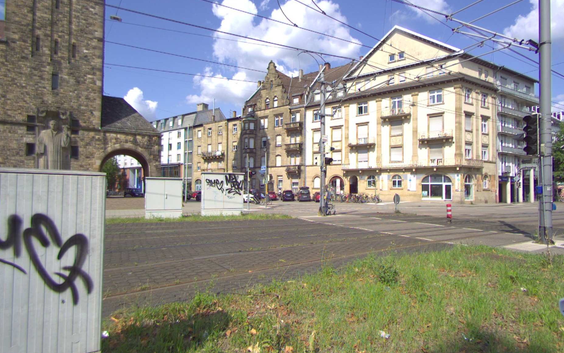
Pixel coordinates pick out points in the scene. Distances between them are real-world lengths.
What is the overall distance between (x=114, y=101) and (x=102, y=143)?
5.43 m

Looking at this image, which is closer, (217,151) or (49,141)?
(49,141)

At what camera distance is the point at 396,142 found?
4326 centimetres

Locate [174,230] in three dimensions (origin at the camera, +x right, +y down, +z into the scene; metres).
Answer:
(-3.45, 1.66, 9.62)

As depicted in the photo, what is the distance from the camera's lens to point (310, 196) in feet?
159

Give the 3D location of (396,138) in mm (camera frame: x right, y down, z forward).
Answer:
(16330, -5212, 43262)

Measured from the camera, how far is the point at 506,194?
149 ft

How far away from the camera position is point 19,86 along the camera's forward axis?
25.5 metres

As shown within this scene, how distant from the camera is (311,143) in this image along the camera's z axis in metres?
51.4

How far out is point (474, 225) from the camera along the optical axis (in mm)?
11850

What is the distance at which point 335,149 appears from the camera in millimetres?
48893

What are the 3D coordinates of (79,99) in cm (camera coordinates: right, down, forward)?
(-1853, -676, 2761)

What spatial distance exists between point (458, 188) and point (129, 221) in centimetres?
3923

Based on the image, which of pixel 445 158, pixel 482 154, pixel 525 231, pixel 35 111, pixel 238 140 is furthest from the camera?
pixel 238 140

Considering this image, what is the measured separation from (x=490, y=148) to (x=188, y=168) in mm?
58604

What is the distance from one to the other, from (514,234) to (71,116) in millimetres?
32535

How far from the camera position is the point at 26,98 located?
25702mm

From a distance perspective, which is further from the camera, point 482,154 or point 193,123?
point 193,123

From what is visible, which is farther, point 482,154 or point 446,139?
point 482,154

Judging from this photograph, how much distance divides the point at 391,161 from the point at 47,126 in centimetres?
4019

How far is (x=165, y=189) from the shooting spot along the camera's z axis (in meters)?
13.6

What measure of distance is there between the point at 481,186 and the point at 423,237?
132 ft

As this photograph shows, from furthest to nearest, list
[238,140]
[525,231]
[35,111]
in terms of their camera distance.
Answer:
[238,140], [35,111], [525,231]
